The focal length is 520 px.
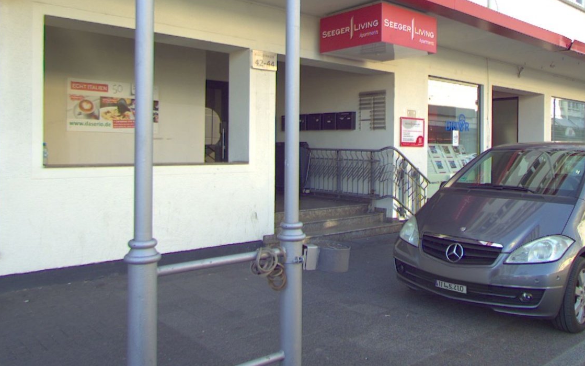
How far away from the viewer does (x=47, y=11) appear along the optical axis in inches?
210

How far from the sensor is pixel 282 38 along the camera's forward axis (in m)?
7.24

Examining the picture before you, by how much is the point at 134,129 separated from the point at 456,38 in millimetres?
5830

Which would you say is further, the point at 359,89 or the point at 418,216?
the point at 359,89

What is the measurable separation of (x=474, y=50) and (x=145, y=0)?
31.2 ft

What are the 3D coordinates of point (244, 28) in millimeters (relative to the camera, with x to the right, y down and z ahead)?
(-628, -1976, 6831)

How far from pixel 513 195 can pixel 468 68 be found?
6.26 metres

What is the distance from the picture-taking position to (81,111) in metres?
7.58

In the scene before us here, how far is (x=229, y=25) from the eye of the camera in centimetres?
670

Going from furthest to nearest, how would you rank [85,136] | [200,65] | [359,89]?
[359,89] > [200,65] > [85,136]

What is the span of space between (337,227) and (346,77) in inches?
119

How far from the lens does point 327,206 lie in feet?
28.4

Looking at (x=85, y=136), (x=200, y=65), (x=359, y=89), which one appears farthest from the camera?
(x=359, y=89)

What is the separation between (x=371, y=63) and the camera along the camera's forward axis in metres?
8.42

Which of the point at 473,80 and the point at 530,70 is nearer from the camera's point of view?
the point at 473,80

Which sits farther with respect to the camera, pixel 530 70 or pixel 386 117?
pixel 530 70

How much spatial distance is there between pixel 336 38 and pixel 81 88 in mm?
3729

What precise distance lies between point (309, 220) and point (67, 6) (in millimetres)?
4339

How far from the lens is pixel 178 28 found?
6226mm

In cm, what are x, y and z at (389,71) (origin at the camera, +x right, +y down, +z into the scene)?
(171, -187, 893)

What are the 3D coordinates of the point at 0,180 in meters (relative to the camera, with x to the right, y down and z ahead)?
(-2.81, -0.03, 5.17)

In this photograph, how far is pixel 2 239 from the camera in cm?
514

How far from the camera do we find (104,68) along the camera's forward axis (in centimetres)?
771
